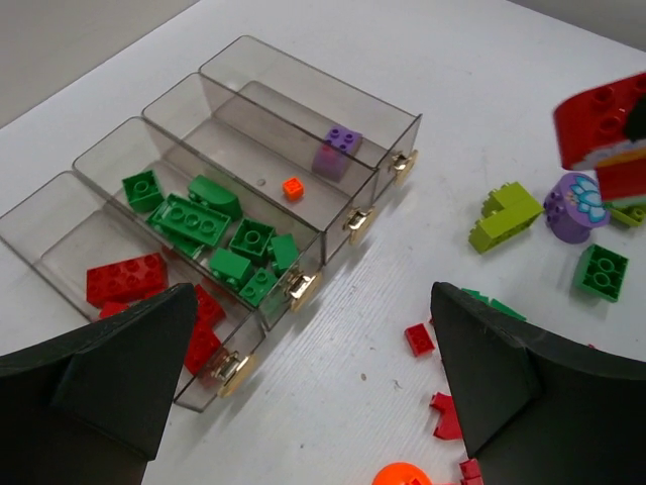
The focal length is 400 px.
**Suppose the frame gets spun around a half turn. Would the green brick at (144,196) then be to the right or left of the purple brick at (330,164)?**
right

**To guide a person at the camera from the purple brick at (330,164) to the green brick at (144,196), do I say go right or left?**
left

